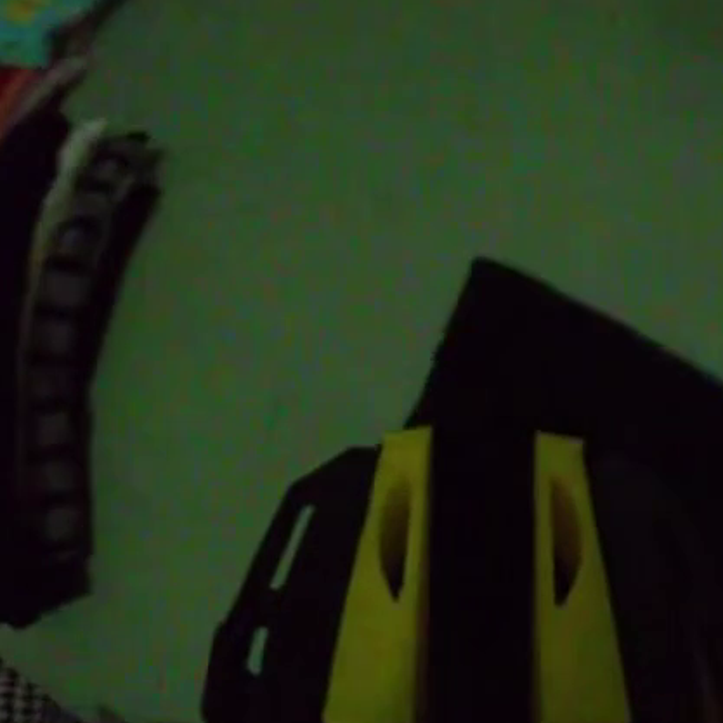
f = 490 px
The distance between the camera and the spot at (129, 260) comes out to 0.68 m.
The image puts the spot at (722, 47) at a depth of 0.48 m.
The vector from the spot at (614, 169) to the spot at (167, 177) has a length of 0.61 m.
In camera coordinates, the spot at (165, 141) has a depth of 0.74 m.
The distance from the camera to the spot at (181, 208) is 0.67 m.
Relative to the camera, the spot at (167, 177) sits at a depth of 0.71 m.
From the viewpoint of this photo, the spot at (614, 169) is 0.47 m away.
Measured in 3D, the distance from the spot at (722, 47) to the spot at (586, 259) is 0.42 m.
